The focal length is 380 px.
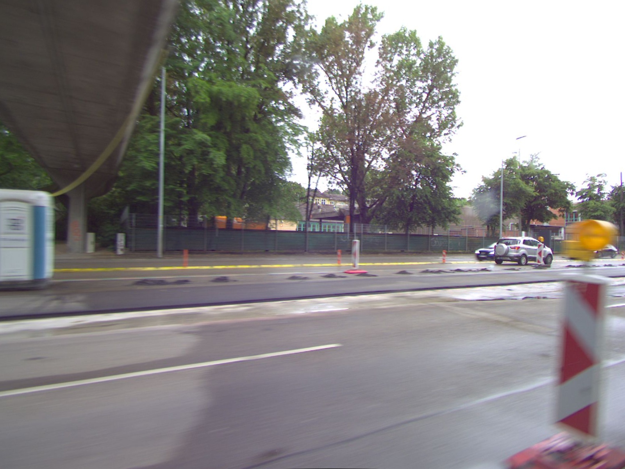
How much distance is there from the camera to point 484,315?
7.18 metres

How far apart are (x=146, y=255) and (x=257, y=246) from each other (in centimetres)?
824

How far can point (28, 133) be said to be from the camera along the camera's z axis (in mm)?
14961

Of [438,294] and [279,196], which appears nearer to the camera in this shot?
[438,294]

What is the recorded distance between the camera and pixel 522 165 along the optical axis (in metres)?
42.3

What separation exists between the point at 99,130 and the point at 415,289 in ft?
40.1

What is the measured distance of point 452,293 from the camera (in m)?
9.96

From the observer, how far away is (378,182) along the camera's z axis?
3592 centimetres

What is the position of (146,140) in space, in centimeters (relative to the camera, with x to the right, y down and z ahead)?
(-921, -502, 2204)

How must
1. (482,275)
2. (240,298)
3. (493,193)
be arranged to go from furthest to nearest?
(493,193)
(482,275)
(240,298)

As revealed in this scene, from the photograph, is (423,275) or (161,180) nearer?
(423,275)

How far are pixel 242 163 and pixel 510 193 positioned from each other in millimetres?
29135

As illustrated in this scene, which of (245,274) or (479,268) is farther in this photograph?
(479,268)

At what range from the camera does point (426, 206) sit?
103 ft

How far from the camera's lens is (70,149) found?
697 inches

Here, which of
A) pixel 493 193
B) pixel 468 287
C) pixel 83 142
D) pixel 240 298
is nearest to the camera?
pixel 240 298

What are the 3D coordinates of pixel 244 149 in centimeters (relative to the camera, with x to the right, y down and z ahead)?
(-399, -484, 2304)

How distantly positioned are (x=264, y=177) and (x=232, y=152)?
4276 millimetres

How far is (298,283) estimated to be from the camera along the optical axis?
10.8m

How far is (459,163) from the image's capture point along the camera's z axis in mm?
33586

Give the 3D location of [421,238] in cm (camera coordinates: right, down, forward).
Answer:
(1002, 38, 3479)

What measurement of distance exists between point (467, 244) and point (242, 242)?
22.8m

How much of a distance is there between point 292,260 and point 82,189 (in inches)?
540
